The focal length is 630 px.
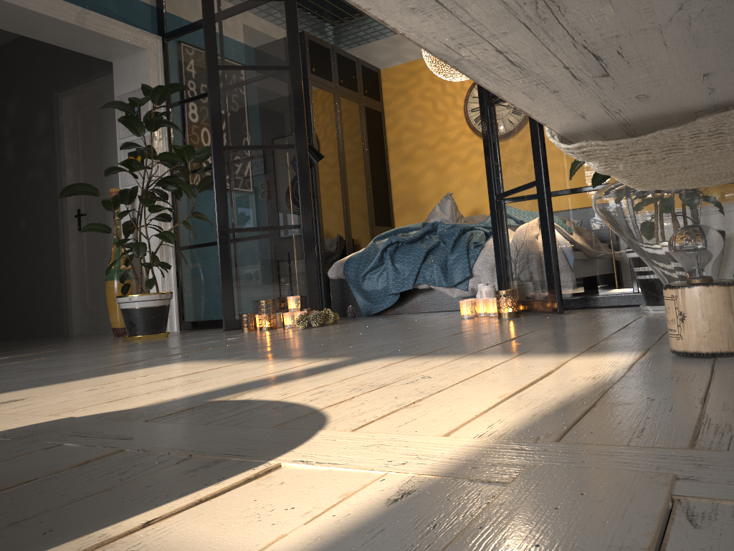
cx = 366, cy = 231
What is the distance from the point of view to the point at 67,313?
5.89m

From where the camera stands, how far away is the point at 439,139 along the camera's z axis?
6772 millimetres

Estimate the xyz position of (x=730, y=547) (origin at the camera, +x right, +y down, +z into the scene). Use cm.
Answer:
(28, 24, 49)

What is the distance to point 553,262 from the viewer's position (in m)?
3.04

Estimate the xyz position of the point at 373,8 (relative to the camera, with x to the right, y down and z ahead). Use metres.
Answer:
(0.00, -0.11, 0.30)

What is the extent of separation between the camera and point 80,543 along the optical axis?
24.1 inches

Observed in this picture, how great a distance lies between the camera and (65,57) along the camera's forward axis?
19.6 ft

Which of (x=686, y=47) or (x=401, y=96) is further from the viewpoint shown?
(x=401, y=96)

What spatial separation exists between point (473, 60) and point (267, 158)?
3.99 metres

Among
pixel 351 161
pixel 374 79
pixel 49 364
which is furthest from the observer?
pixel 374 79

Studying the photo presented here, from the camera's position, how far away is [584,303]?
11.1 ft

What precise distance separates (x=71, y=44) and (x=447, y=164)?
12.2 ft

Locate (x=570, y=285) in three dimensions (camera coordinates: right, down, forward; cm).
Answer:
(110, 29, 343)

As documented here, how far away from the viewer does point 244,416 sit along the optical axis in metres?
1.19

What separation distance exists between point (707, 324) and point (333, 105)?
514 centimetres

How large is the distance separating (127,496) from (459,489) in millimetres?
395

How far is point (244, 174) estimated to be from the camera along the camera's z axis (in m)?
4.24

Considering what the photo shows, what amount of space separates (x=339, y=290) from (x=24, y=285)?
3.45 meters

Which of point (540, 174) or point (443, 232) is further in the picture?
point (443, 232)

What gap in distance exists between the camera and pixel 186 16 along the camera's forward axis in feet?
16.4

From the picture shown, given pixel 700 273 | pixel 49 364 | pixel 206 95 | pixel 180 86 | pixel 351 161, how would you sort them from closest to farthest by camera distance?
pixel 700 273 → pixel 49 364 → pixel 180 86 → pixel 206 95 → pixel 351 161

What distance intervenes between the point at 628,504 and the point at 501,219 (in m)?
3.06

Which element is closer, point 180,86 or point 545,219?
point 545,219
